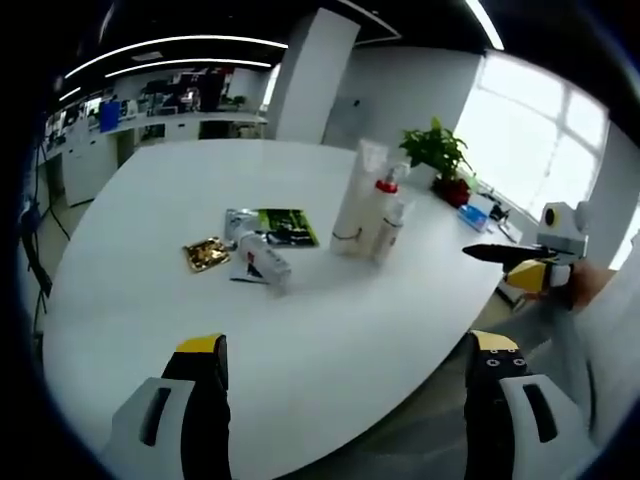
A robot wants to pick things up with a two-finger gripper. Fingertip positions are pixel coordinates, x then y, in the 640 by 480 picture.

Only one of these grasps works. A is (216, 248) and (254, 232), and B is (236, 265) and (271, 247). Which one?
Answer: B

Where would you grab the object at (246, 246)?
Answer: [[235, 269], [275, 249]]

